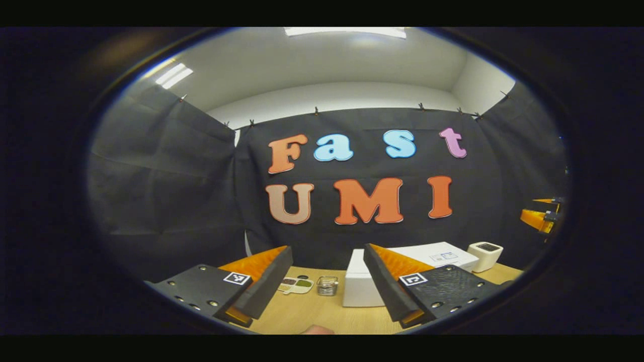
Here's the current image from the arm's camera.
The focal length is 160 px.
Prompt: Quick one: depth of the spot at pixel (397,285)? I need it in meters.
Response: 0.061 m

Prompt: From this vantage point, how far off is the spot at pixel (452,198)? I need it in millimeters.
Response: 604 mm

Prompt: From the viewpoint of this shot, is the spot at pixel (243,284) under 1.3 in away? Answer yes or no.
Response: No

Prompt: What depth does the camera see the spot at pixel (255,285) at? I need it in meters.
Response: 0.063 m

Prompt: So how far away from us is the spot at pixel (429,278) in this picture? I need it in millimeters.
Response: 56 mm

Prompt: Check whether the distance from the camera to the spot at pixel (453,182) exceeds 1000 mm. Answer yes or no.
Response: No

